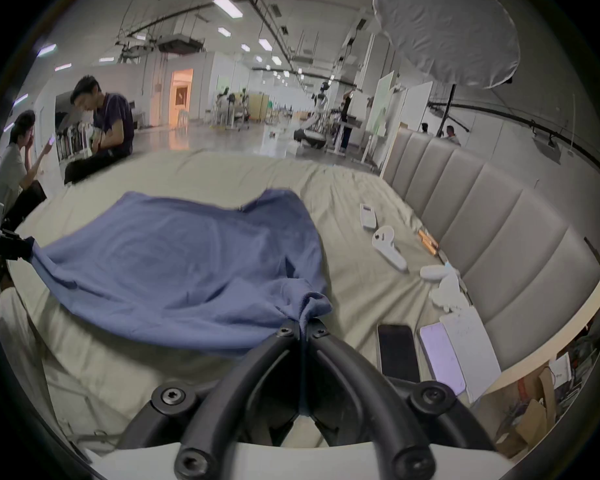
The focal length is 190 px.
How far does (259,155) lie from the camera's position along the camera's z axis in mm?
840

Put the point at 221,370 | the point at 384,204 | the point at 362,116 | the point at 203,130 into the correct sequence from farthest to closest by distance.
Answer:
the point at 203,130
the point at 362,116
the point at 384,204
the point at 221,370

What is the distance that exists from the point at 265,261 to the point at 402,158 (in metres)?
0.96

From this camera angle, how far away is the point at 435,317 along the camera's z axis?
0.972 ft

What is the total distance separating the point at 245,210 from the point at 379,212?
0.44m

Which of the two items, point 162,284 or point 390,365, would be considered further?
point 162,284

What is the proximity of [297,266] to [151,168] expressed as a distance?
0.76 meters

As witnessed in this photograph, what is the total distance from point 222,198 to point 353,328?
453 mm

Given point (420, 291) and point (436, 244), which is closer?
point (420, 291)

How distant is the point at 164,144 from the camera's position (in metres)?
2.72

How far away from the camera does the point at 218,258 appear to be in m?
0.31

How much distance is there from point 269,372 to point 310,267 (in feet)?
0.87

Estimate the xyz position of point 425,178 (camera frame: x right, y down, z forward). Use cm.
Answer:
(54.9, -27.3, 66.0)

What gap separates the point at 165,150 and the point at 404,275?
1236 mm

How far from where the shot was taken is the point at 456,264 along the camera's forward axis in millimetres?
451

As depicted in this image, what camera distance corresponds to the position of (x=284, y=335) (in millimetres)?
86

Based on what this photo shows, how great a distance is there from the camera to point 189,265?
0.29 meters

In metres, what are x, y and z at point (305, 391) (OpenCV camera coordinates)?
(0.003, 0.085, 0.081)

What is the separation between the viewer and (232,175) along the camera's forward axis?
23.97 inches

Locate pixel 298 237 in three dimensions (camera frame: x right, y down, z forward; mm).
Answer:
(-4, -6, 390)

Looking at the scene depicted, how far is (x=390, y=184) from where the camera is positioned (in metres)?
0.95

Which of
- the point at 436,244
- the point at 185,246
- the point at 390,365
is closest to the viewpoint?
the point at 390,365
